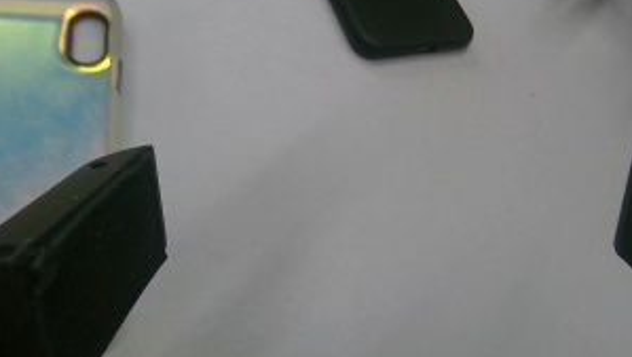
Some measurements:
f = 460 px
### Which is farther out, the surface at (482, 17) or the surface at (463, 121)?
The surface at (482, 17)

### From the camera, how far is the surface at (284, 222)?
Approximately 7.3 inches

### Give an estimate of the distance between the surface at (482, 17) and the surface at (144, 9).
Approximately 7.6 inches

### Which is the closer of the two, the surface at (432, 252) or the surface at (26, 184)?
The surface at (26, 184)

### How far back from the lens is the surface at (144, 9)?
Approximately 8.3 inches

